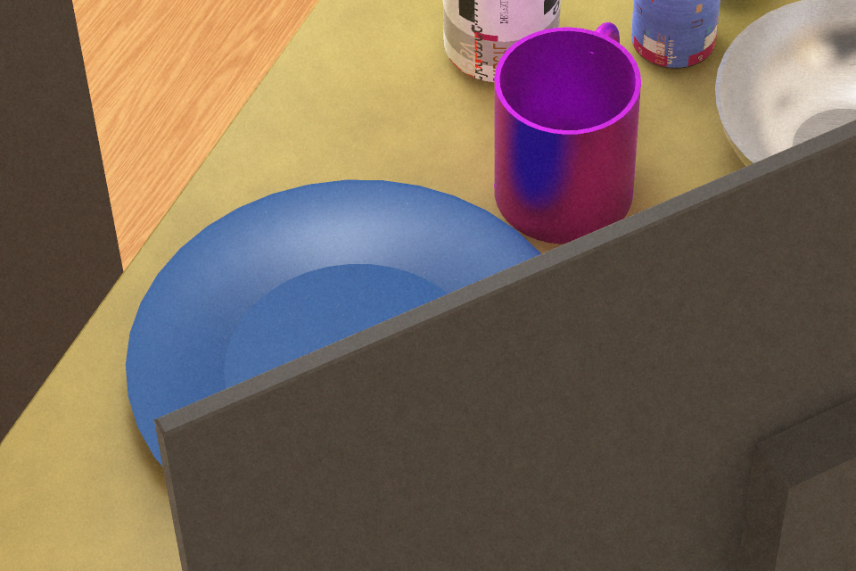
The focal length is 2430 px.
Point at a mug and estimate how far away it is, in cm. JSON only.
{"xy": [558, 164], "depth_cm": 137.1}
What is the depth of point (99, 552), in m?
1.30
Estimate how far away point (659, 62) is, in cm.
150.5
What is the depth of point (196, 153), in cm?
265.1
